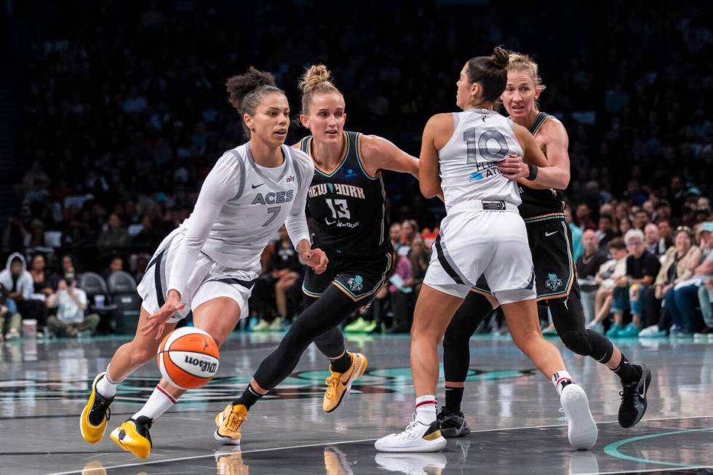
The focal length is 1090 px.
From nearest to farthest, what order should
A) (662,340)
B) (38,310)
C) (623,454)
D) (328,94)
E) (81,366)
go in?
(623,454)
(328,94)
(81,366)
(662,340)
(38,310)

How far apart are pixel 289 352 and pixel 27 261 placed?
13669mm

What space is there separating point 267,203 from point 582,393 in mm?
1876

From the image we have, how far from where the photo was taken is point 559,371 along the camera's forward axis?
551cm

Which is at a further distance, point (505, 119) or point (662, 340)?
point (662, 340)

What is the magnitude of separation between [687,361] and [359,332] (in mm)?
6897

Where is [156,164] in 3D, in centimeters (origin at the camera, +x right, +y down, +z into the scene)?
(-427, -156, 2330)

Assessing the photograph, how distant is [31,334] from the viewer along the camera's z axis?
16625 mm

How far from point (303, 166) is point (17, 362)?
6.91 m

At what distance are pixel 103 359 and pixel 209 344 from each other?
7148mm

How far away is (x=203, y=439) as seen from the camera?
19.5 feet

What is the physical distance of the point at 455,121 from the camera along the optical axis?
5574 mm

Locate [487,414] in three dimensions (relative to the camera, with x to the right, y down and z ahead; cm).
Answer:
(83, 112, 692)

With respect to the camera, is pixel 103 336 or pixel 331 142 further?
pixel 103 336

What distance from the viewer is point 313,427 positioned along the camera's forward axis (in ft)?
21.1

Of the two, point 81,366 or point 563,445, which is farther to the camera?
point 81,366

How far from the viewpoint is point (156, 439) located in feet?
19.7

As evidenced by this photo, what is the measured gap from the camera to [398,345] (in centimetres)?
1332

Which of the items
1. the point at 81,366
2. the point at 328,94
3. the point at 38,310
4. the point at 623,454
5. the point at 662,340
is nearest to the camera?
the point at 623,454

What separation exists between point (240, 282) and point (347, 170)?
44.3 inches

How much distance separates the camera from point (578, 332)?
19.9 feet

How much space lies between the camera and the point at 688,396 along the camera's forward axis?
25.0ft

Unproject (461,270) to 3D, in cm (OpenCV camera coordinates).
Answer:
(53, 17, 549)
